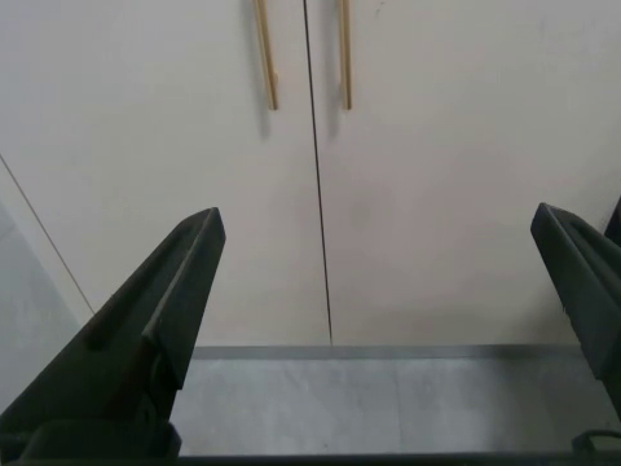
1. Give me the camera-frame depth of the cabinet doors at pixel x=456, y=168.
Approximately 20.8 in.
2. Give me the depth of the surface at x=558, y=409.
Approximately 29.2 in.
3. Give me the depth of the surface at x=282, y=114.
Approximately 19.9 in.
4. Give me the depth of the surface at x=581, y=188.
Approximately 20.9 in.
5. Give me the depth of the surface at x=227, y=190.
Approximately 22.8 in.
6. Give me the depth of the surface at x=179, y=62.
Approximately 18.9 in.
